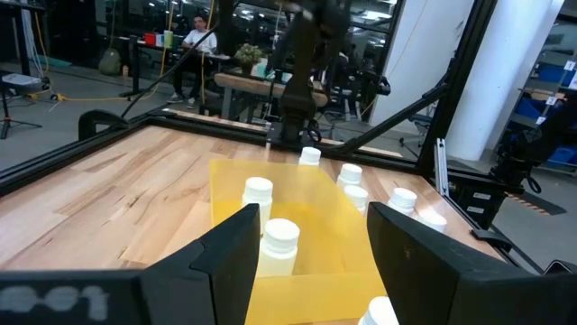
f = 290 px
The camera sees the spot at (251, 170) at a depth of 45.5 cm.
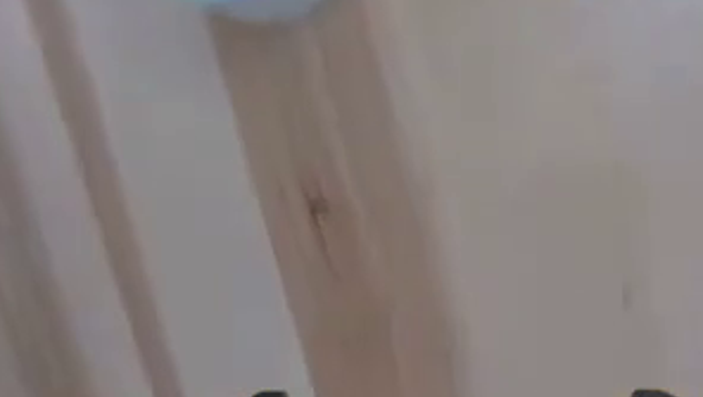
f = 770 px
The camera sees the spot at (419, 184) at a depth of 19.4 cm.
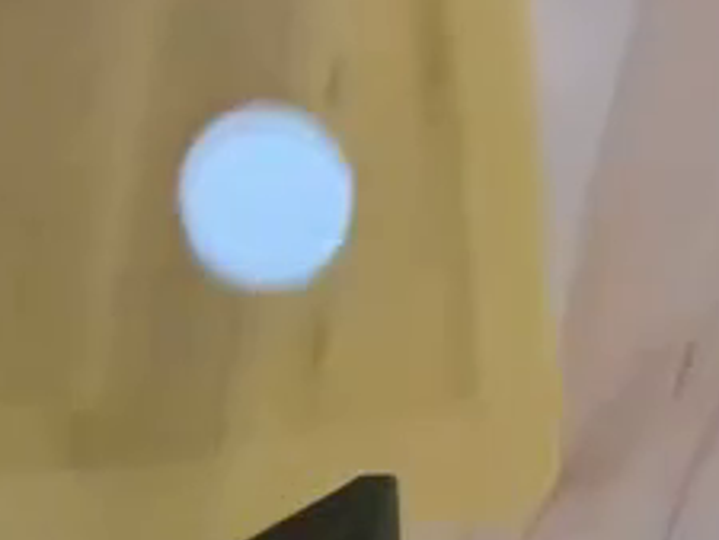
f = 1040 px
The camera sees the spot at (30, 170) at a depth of 30.3 cm.
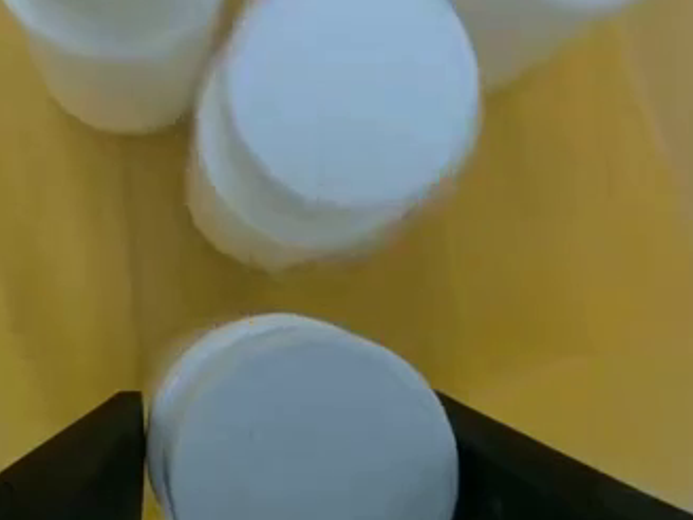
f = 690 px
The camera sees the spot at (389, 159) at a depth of 9.7 cm.
